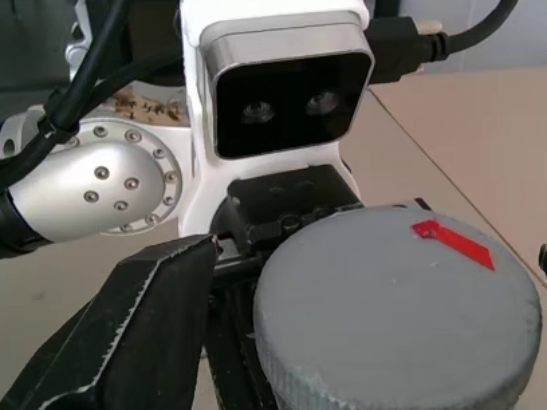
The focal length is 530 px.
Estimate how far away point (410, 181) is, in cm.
53.6
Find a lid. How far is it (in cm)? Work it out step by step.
Pixel: (397, 336)
Edge pixels: (255, 328), (539, 328)
Size in pixels = 539 − 255 = 284 px
Actual size ≈ 4.8 cm
Distance = focal length × actual size / size in pixels = 530 × 4.8 / 284 = 9.0 cm
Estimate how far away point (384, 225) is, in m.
0.108
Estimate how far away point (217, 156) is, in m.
0.150
